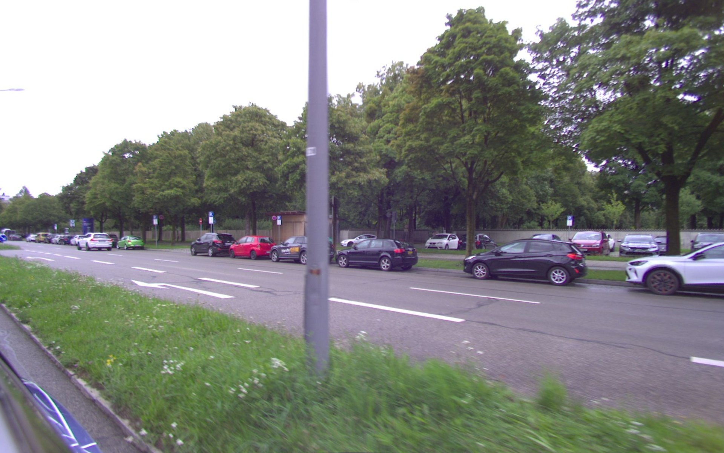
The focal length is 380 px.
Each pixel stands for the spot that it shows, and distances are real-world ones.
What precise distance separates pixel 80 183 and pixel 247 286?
5722cm

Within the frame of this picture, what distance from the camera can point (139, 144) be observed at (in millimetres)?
46048

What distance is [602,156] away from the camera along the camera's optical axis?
518 inches

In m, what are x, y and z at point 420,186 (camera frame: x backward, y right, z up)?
(-24.78, 4.20, 2.49)

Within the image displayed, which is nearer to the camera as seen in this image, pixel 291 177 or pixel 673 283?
pixel 673 283

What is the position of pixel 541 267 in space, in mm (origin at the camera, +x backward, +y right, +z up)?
(-12128, 5974, -1320)

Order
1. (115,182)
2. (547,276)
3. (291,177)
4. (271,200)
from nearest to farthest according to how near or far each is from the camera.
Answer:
(547,276)
(291,177)
(271,200)
(115,182)

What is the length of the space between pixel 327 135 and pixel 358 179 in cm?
1783

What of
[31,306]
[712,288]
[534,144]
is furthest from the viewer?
[534,144]

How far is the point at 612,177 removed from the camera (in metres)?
43.9

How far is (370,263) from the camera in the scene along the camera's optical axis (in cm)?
1667

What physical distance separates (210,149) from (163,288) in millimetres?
19548

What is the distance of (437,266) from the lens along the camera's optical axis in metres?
18.0

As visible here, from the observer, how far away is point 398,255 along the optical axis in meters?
16.1

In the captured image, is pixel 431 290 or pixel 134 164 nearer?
pixel 431 290

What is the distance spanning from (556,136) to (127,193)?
47.5m

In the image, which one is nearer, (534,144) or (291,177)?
(534,144)

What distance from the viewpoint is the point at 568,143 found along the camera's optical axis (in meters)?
14.1

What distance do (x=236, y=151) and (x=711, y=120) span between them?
28.3m

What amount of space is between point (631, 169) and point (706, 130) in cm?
3833

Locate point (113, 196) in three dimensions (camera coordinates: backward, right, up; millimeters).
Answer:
(-43005, -27775, 3163)

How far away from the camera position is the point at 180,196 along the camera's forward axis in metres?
37.3

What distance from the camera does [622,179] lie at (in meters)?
43.2
